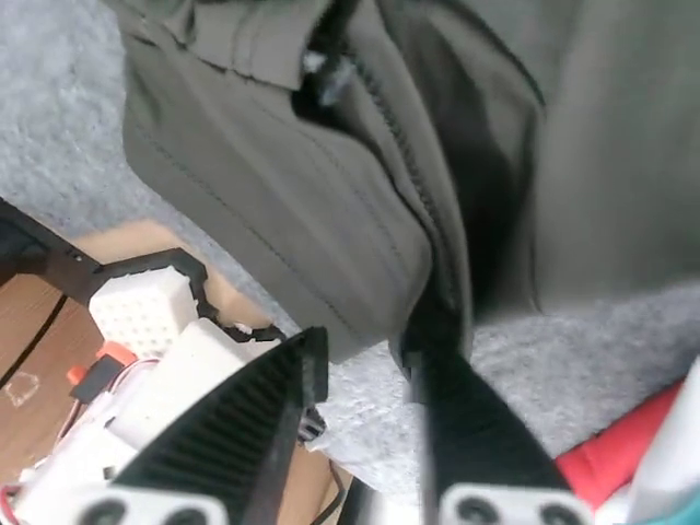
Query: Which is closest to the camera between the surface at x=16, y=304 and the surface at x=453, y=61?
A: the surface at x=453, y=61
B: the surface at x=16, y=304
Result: A
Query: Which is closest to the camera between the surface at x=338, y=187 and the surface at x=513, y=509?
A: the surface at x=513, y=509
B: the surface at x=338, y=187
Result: A
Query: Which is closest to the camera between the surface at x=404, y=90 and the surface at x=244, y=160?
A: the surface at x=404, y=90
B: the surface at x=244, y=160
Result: A
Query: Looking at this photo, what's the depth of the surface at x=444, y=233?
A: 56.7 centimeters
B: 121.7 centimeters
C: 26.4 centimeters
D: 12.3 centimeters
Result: D
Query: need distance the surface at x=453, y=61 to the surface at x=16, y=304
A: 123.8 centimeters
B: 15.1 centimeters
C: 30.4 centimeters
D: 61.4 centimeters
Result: C
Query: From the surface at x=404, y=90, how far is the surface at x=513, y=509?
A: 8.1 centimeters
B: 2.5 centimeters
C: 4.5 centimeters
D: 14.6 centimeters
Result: A
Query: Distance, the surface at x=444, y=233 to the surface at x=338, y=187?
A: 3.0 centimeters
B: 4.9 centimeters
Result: A
